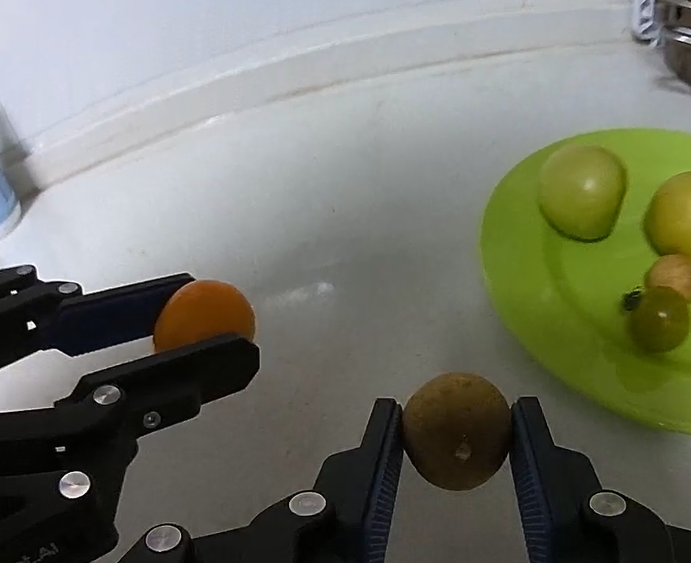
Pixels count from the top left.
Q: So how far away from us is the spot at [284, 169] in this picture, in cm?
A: approx. 36.7 centimetres
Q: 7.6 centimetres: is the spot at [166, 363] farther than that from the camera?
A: yes
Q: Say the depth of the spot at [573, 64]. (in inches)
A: approx. 15.7 inches
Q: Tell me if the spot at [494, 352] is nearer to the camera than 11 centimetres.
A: no
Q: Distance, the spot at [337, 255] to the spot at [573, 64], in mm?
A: approx. 315 millimetres
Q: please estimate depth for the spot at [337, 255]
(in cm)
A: approx. 28.3 centimetres
